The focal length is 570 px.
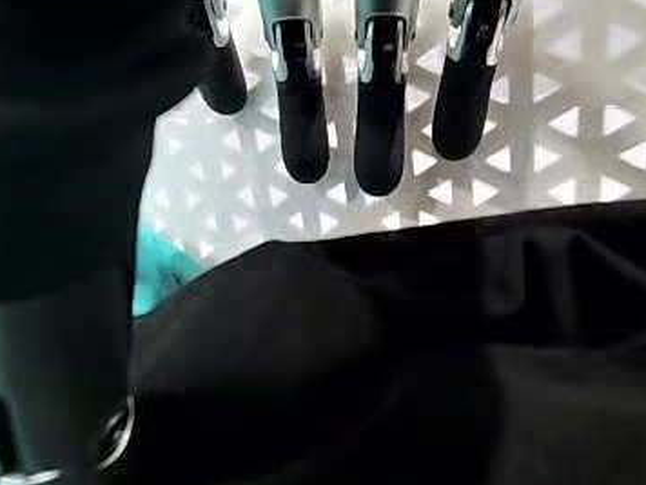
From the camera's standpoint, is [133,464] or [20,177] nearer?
[20,177]

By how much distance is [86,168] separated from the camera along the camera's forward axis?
61mm

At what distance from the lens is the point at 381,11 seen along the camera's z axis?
141 millimetres

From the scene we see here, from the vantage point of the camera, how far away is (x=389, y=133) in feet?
0.549

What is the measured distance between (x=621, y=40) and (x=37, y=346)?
169 millimetres

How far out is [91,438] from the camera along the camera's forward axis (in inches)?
3.34

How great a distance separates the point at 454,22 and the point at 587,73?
0.055m

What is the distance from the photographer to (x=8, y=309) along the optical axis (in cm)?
6.6

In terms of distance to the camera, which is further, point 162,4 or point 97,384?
point 97,384

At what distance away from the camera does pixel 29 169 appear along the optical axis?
57 mm

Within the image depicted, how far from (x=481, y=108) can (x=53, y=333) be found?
13.1cm

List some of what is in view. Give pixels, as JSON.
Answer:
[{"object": "black garment", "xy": [541, 420]}]

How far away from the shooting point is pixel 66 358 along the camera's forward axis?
74mm

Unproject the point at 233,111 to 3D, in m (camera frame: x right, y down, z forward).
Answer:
(-0.032, -0.047, 0.200)

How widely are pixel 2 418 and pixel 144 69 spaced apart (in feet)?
0.164

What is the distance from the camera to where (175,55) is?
61 millimetres

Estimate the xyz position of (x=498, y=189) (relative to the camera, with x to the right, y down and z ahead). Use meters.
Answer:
(0.060, -0.018, 0.195)

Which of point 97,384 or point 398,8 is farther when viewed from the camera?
point 398,8
